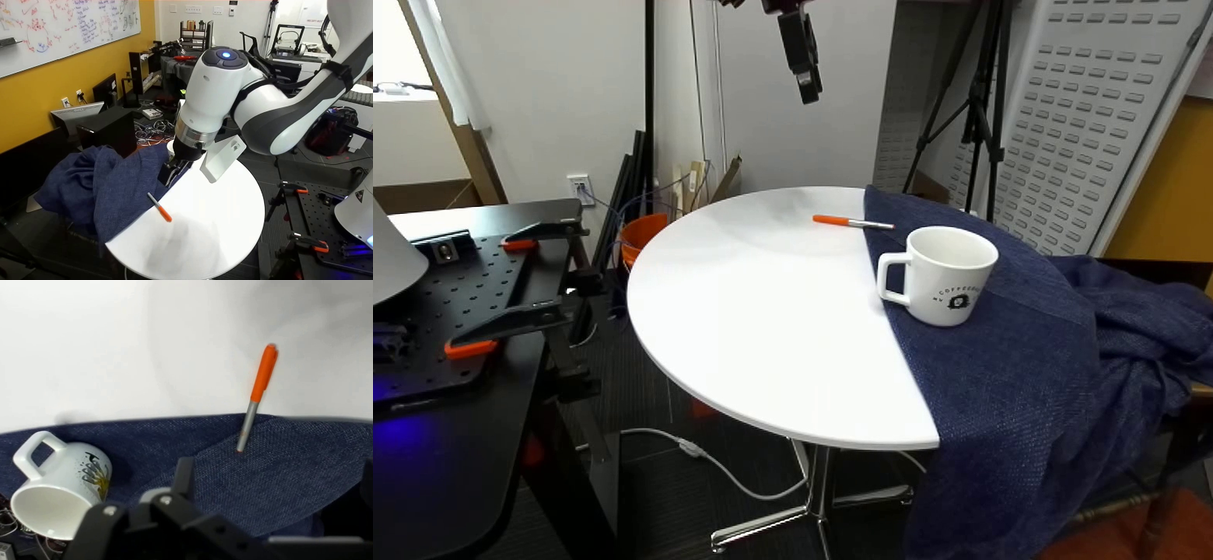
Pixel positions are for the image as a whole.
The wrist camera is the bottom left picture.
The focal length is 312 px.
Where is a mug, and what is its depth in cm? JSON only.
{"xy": [71, 476], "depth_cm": 32.7}
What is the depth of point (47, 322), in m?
0.307
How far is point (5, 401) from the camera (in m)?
0.359
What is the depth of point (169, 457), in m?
0.395
